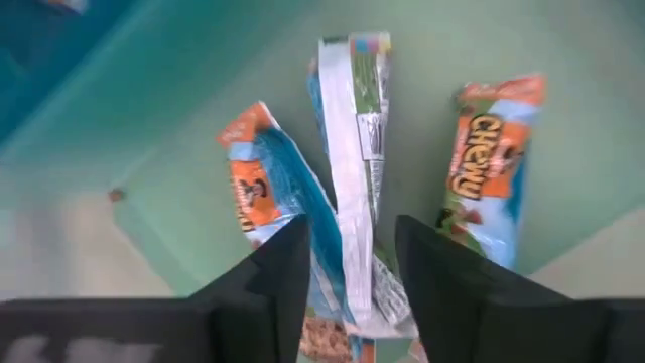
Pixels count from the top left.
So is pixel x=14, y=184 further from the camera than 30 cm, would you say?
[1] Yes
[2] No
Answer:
2
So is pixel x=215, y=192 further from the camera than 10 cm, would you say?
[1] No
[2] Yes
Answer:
2
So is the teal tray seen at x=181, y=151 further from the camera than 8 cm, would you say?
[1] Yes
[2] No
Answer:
1
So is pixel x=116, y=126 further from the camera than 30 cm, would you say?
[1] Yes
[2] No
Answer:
2
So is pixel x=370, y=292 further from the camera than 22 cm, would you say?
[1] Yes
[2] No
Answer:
2
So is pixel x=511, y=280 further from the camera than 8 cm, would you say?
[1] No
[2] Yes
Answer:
1
